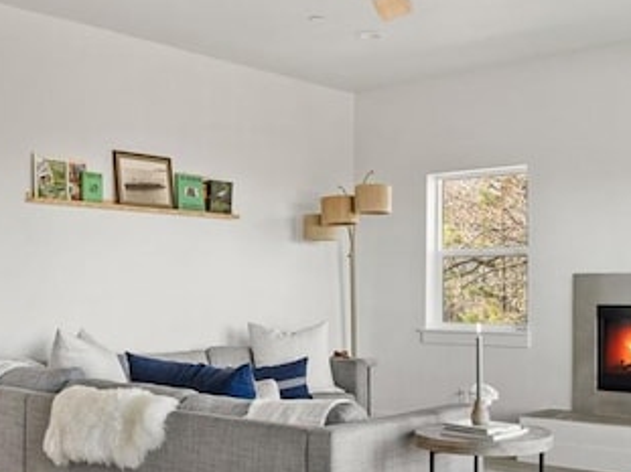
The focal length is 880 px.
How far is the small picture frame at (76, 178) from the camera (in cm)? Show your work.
Opposite edges: (77, 161), (72, 200)
Real span ~ 24.4 cm
Span in the image = sqrt((77 - 72)**2 + (200 - 161)**2) = 39 px
Depth = focal length * real span / span in the image = 880 * 24.4 / 39 = 550.6 cm
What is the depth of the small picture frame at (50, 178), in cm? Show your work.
Opposite edges: (49, 158), (49, 200)
Real span ~ 25.3 cm
Span in the image = 200 - 158 = 42 px
Depth = focal length * real span / span in the image = 880 * 25.3 / 42 = 530.1 cm
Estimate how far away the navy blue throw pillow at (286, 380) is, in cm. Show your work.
Opposite edges: (254, 378), (307, 378)
Real span ~ 34.5 cm
Span in the image = 307 - 254 = 53 px
Depth = focal length * real span / span in the image = 880 * 34.5 / 53 = 572.8 cm
